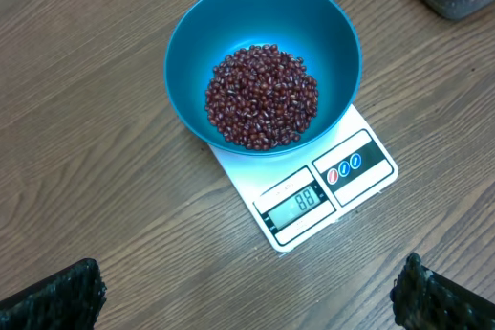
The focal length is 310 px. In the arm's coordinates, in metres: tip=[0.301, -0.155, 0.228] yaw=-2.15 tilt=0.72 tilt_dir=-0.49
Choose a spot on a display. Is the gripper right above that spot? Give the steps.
Display: at (303, 201)
Spot straight below the gripper: (269, 259)
Error right in the image ≈ 0.035 m
Error up in the image ≈ 0.058 m
Image right, in the arm's axes = (cos(yaw), sin(yaw)) = (cos(-2.15), sin(-2.15)) = (-0.547, -0.837)
Image up, in the arm's axes = (-sin(yaw), cos(yaw)) = (0.837, -0.547)
Move = error right * image right + error up * image up = 0.035 * (-0.547, -0.837) + 0.058 * (0.837, -0.547) = (0.029, -0.061) m
Target = tip + move = (0.301, -0.155) + (0.029, -0.061) = (0.330, -0.216) m
Length of the move = sqrt(0.029^2 + (-0.061)^2) = 0.068 m
Lined up (within 0.02 m)? 0.068 >= 0.02, so no
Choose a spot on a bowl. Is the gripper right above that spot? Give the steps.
Bowl: at (301, 22)
Spot straight below the gripper: (269, 259)
Error right in the image ≈ 0.034 m
Error up in the image ≈ 0.229 m
Image right, in the arm's axes = (cos(yaw), sin(yaw)) = (cos(-2.15), sin(-2.15)) = (-0.547, -0.837)
Image up, in the arm's axes = (-sin(yaw), cos(yaw)) = (0.837, -0.547)
Move = error right * image right + error up * image up = 0.034 * (-0.547, -0.837) + 0.229 * (0.837, -0.547) = (0.173, -0.154) m
Target = tip + move = (0.301, -0.155) + (0.173, -0.154) = (0.474, -0.309) m
Length of the move = sqrt(0.173^2 + (-0.154)^2) = 0.232 m
Lined up (within 0.02 m)? 0.232 >= 0.02, so no
